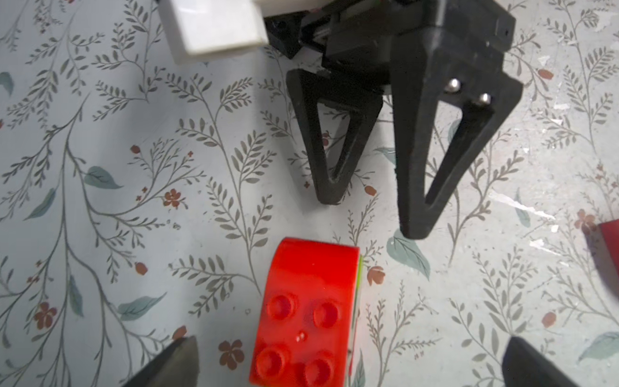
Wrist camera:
The image puts pixel column 488, row 306 at a depth of 18.6cm.
Pixel column 564, row 148 sits 19.5cm from the camera.
Relative to the camera, pixel column 193, row 231 sits at a depth of 23.4cm.
The distance between the camera and pixel column 218, row 312 comes out to 21.8cm.
Going straight from pixel column 210, row 266 to pixel column 488, row 306 covers 18.1cm.
Relative to the camera, pixel column 271, row 59 is deeper than pixel column 521, row 276 by 6.9cm.
The distance between the lens and pixel column 210, row 266 is 22.6cm.
Pixel column 564, row 148 lies at a distance from pixel column 271, row 59 of about 22.5cm.
